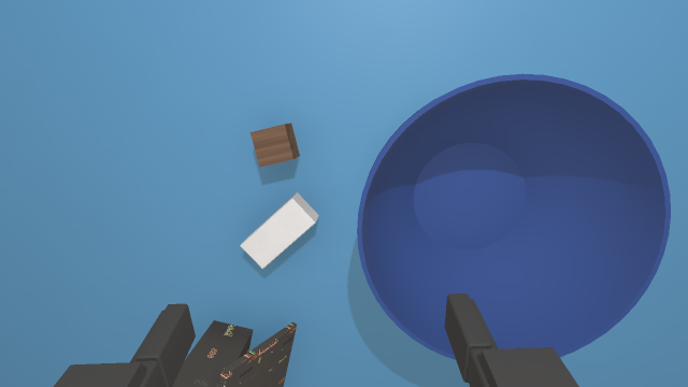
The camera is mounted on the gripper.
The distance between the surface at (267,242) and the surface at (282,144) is 84 millimetres.
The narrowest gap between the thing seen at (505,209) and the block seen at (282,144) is 69 millimetres.
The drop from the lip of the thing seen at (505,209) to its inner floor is 95 millimetres.
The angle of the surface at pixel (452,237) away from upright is 90°.
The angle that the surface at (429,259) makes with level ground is 53°.
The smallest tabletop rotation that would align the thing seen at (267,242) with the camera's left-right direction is 42°.
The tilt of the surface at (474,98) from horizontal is 70°.
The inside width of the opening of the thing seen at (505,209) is 179 millimetres.
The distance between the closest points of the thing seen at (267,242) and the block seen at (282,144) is 31 millimetres.
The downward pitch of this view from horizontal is 77°.
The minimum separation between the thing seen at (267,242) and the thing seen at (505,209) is 54 millimetres.
